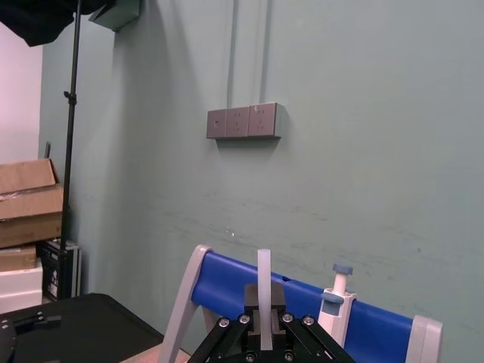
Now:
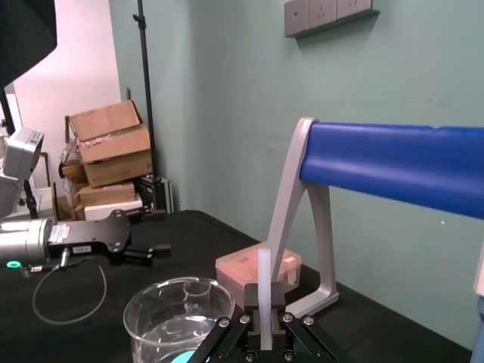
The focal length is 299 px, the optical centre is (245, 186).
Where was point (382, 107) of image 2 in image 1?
[280, 212]
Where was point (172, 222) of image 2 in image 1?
[73, 310]
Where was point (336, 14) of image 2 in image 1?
[247, 132]
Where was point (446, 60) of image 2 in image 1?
[325, 186]
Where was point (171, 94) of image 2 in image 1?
[94, 160]
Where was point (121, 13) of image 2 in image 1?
[53, 71]
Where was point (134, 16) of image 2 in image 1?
[65, 92]
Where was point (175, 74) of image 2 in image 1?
[101, 142]
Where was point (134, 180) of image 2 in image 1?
[38, 243]
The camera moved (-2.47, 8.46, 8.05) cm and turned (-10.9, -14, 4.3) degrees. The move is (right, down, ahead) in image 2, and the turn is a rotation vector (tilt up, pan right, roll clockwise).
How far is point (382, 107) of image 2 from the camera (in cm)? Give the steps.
Same point in image 1: (280, 212)
Lens distortion: small
With the camera's turn undone = (280, 212) rotated by (10.9, 14, -4.3) degrees = (358, 149)
Disparity in y = 149 - 107 = 42 px
Pixels from centre = 149 - 186 = -37 px
Depth = (focal length * move down - pixels from centre * move ahead) / disparity = (299 * 8.46 - (-37) * 8.05) / 42 = (2529.54 - (-297.85)) / 42 = 2827.39 / 42 = 67.3 cm
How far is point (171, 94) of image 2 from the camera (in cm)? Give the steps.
Same point in image 1: (94, 160)
Lens distortion: small
With the camera's turn undone = (94, 160) rotated by (10.9, 14, -4.3) degrees = (171, 114)
Disparity in y = 114 - 94 = 20 px
Pixels from centre = 114 - 186 = -72 px
Depth = (focal length * move down - pixels from centre * move ahead) / disparity = (299 * 8.46 - (-72) * 8.05) / 20 = (2529.54 - (-579.6)) / 20 = 3109.14 / 20 = 155.5 cm
